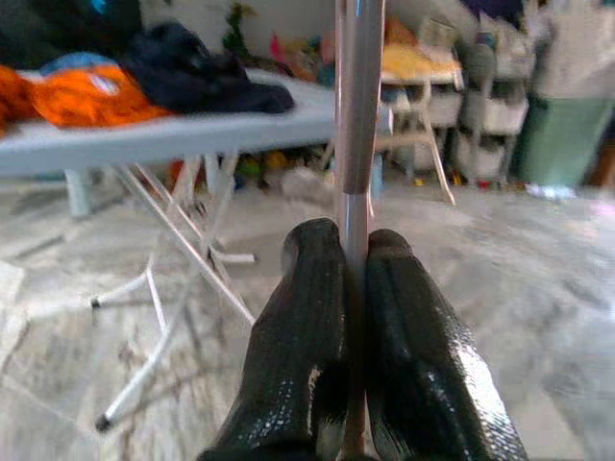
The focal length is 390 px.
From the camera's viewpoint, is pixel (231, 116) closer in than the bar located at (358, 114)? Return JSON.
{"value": false}

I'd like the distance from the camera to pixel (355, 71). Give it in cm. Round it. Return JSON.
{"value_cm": 7}

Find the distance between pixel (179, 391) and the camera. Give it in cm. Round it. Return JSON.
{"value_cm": 104}

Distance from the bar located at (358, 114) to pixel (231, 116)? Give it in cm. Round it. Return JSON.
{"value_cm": 65}

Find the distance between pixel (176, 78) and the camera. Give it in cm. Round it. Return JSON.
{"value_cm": 63}

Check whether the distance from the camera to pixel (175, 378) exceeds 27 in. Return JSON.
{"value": true}

